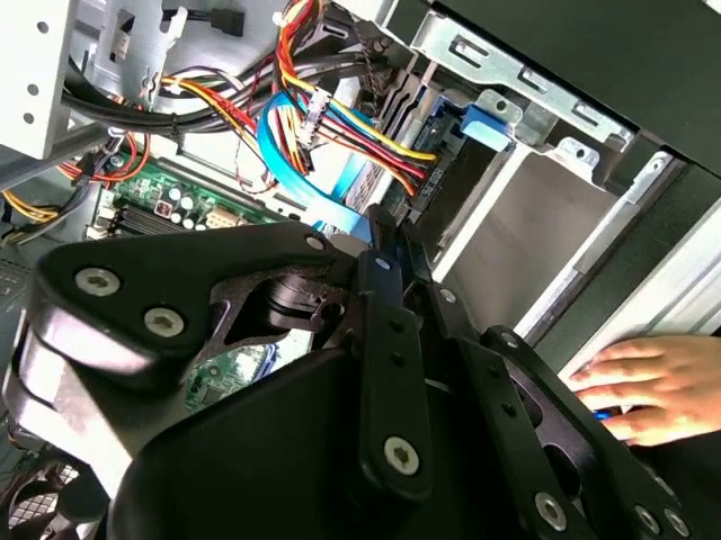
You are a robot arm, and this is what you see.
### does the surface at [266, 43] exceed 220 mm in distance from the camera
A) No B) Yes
B) Yes

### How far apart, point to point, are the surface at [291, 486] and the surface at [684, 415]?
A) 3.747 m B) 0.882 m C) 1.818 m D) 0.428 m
D) 0.428 m

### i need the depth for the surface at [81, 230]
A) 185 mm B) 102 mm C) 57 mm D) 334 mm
D) 334 mm

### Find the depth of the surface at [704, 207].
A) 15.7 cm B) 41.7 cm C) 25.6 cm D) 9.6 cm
A) 15.7 cm

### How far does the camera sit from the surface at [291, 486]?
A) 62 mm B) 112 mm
A) 62 mm

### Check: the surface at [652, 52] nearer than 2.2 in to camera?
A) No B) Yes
A) No

